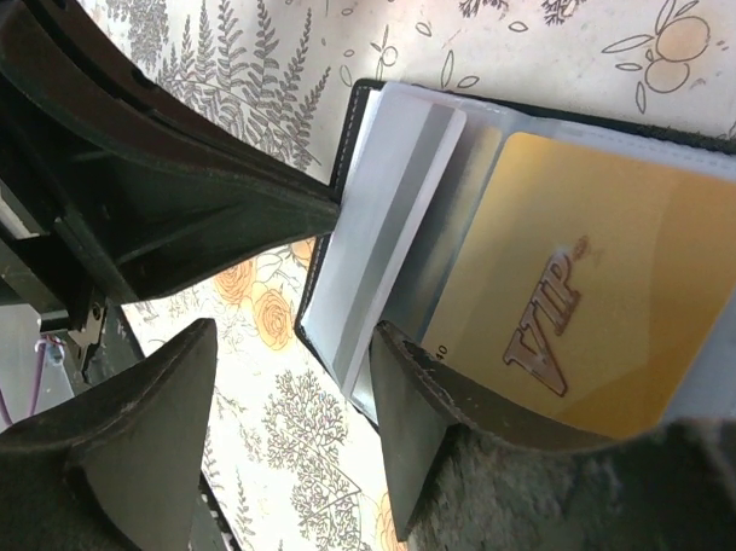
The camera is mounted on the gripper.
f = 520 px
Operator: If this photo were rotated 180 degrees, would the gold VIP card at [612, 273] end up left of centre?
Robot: Yes.
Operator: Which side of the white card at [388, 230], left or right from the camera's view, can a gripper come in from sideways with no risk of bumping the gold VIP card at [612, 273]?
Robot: Left.
